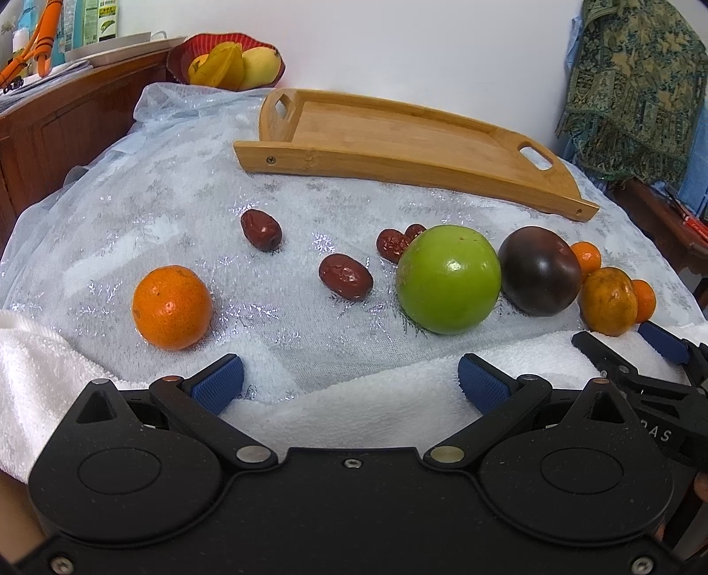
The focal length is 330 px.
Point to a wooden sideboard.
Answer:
[66,115]

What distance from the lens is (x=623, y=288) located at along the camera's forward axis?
18.2cm

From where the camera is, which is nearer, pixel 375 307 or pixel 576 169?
pixel 375 307

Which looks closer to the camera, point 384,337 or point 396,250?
point 384,337

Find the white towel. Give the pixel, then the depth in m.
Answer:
[376,398], 0.132 m

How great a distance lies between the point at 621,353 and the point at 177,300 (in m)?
0.275

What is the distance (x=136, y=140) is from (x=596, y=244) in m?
0.541

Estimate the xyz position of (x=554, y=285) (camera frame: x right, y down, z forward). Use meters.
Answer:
(0.128, 0.005, 0.181)

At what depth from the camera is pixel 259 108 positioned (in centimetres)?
39.3

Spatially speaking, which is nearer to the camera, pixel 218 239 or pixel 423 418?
pixel 423 418

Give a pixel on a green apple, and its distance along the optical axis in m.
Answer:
(447, 278), 0.155 m

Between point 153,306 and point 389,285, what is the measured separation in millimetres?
131

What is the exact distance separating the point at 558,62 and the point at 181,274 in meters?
0.936

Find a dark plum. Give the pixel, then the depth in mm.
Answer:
[539,271], 183 mm

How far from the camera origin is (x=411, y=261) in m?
0.165

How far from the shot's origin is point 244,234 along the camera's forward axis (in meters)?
0.197

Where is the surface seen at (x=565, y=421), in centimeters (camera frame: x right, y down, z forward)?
(5.3, 3.5, 6.4)

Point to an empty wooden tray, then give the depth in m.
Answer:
[398,132], 0.379 m

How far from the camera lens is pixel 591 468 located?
0.147ft

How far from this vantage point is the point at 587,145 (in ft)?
1.888

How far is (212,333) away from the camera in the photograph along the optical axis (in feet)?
0.513

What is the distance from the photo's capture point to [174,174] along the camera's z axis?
25.8 centimetres
